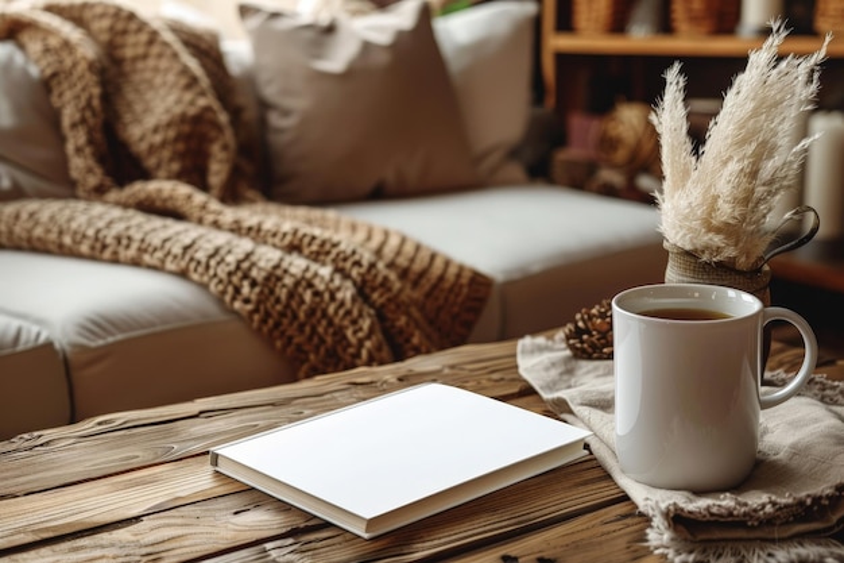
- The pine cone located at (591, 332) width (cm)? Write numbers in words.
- four centimetres
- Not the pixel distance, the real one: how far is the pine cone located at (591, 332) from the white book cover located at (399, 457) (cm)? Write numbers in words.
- twenty-three centimetres
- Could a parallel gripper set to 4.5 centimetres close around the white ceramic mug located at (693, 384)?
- nope
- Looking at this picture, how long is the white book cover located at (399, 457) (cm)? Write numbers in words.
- twenty centimetres
